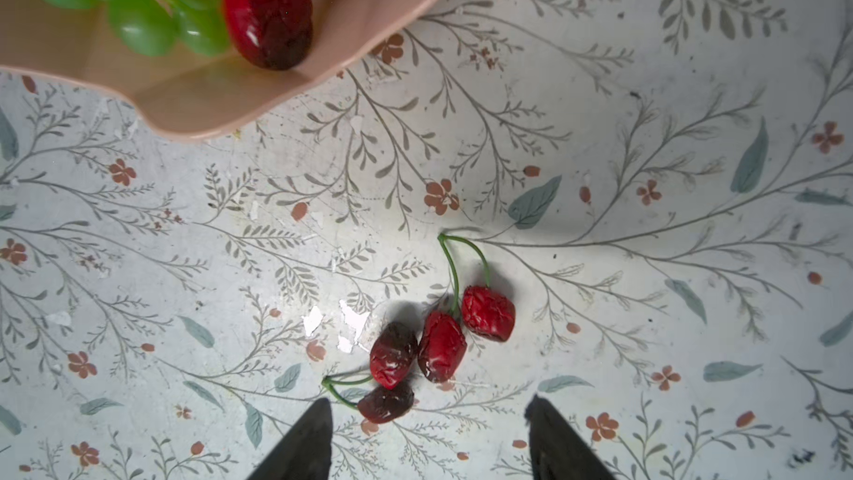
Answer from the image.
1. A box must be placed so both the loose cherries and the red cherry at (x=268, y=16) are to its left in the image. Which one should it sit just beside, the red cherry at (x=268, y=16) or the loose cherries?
the loose cherries
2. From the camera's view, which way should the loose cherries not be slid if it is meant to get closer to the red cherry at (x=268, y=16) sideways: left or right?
right
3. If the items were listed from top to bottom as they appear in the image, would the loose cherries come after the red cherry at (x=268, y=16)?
yes
